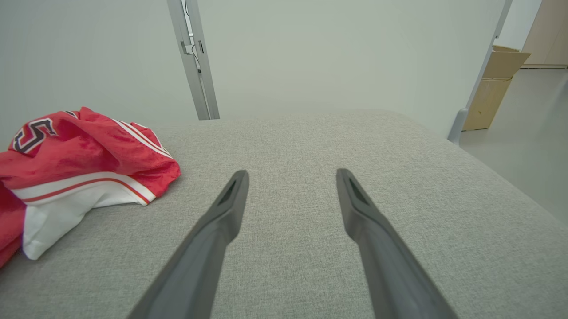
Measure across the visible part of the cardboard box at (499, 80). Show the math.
True span ≈ 48.3 cm
Edges: (481, 128), (512, 48)
Span in pixels = sqrt((512 - 481)^2 + (128 - 48)^2) = 86 px
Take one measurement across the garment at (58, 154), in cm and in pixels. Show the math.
True span ≈ 11.1 cm
Edges: (41, 118), (87, 211)
Span in pixels = sqrt((87 - 41)^2 + (211 - 118)^2) = 104 px
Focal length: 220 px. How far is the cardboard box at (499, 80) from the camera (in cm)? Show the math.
Depth = focal length * true span / span in pixels = 220 * 48.3 / 86 = 123.6 cm
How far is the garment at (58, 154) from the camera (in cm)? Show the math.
Depth = focal length * true span / span in pixels = 220 * 11.1 / 104 = 23.5 cm
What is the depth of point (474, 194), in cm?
27.0
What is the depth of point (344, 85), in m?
0.780
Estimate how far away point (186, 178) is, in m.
0.292
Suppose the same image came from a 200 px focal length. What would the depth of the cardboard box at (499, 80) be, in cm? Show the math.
Depth = focal length * true span / span in pixels = 200 * 48.3 / 86 = 112.3 cm
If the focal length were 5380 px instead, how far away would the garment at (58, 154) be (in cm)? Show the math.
Depth = focal length * true span / span in pixels = 5380 * 11.1 / 104 = 574.2 cm
